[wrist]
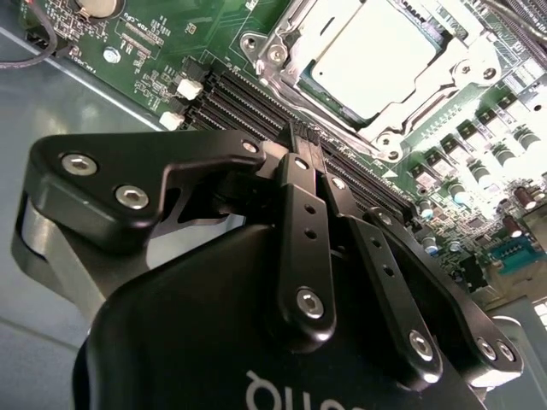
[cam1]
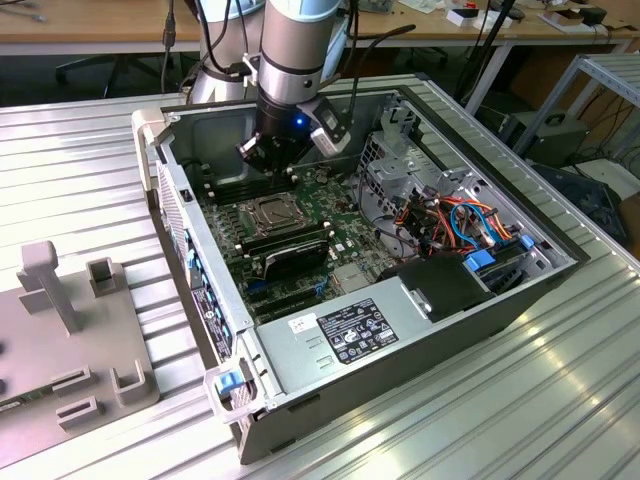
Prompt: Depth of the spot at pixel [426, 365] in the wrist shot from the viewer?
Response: around 0.069 meters

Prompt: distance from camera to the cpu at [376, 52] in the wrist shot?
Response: around 0.147 meters

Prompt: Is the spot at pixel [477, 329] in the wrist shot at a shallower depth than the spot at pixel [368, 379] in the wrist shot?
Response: no

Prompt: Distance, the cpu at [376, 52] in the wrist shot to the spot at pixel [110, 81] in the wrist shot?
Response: around 0.134 meters

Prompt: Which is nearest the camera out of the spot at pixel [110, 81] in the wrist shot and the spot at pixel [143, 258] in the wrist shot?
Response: the spot at pixel [143, 258] in the wrist shot

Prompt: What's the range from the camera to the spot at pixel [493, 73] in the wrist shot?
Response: around 0.154 meters

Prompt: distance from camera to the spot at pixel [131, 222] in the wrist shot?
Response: around 0.070 meters

